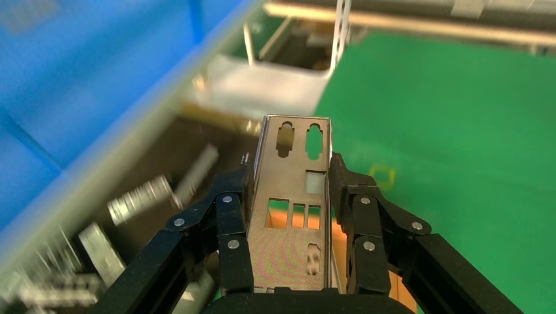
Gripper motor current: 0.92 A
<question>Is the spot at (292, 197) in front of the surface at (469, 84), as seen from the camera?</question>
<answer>Yes</answer>
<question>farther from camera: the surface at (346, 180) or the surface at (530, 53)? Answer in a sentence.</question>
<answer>Of the two, the surface at (346, 180) and the surface at (530, 53), the farther is the surface at (530, 53).</answer>
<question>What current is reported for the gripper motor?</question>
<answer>The reported gripper motor current is 0.92 A.</answer>
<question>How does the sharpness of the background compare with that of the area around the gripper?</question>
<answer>The background is noticeably blurrier.</answer>
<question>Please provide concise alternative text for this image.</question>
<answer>Black gripper holding a metal plate with cut-outs</answer>
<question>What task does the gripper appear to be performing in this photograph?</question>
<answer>The gripper appears to be holding a flat metal part with cut-outs, possibly in order to move it.</answer>
